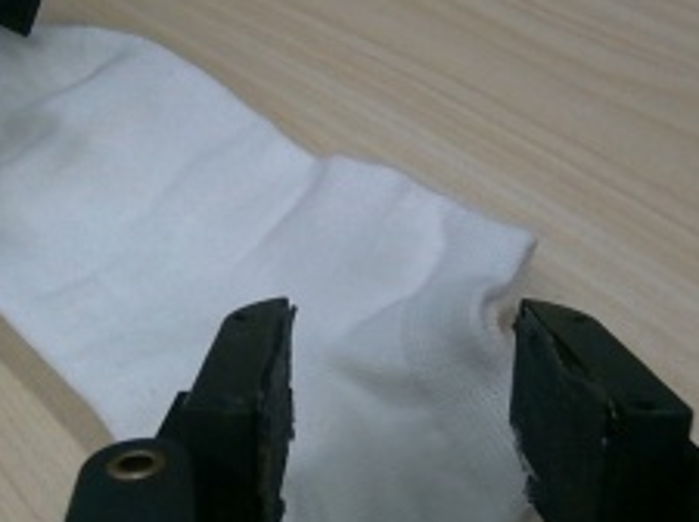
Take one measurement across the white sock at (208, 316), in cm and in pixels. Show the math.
Real span: about 7.8 cm
Edge pixels: (91, 402), (403, 177)
Span in pixels = sqrt((403 - 91)^2 + (402 - 177)^2) = 385 px
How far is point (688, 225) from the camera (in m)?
0.157
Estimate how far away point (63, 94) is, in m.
0.177
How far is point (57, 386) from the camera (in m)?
0.147
